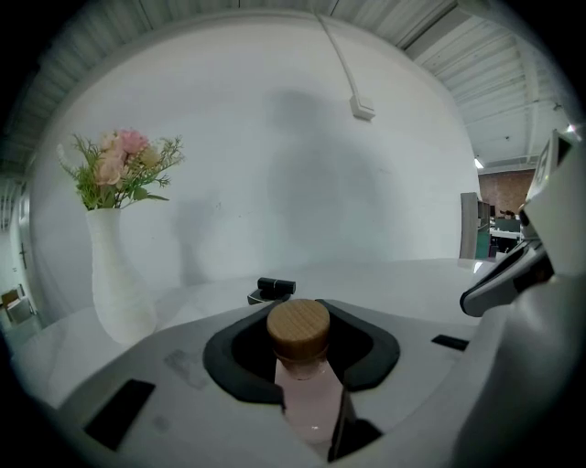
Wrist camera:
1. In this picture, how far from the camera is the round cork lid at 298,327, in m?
0.070 m.
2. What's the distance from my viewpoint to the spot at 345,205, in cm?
Estimated at 42.9 cm.
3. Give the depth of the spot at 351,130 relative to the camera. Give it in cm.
I'd say 41.5 cm.
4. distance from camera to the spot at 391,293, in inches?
The camera is 9.0 in from the spot at 391,293.
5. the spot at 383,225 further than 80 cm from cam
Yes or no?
no
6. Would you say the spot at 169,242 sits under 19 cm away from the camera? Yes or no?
no
